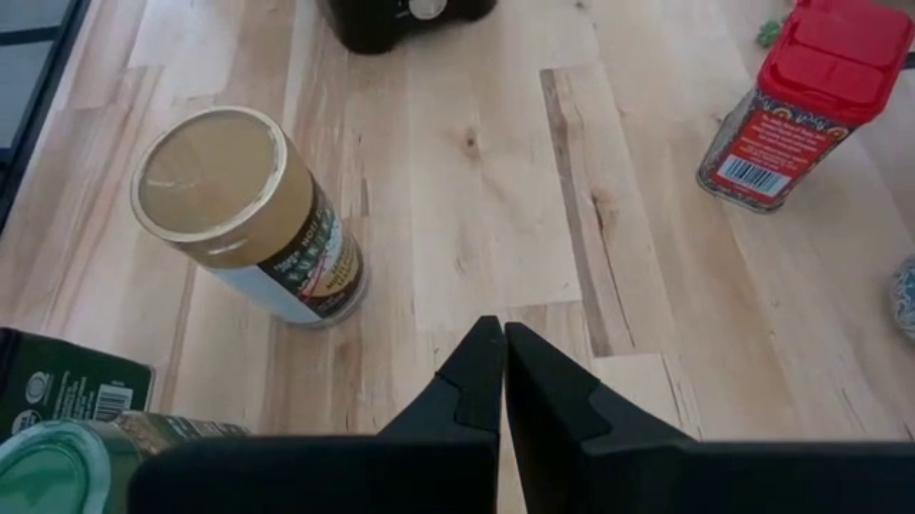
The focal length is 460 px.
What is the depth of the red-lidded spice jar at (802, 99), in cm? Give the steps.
True size ≈ 4.4 cm
Endpoints: (759, 73), (852, 130)
Size in pixels = √((852 − 759)² + (130 − 73)²) = 109 px
Distance from the camera = focal length × true size ÷ size in pixels = 460 × 4.4 ÷ 109 = 18.6 cm
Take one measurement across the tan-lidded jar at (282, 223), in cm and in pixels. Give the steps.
True size ≈ 11.2 cm
Endpoints: (156, 140), (366, 279)
Size in pixels = √((366 − 156)² + (279 − 140)²) = 252 px
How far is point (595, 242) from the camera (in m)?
0.257
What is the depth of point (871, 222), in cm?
24.6
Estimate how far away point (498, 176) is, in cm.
28.1
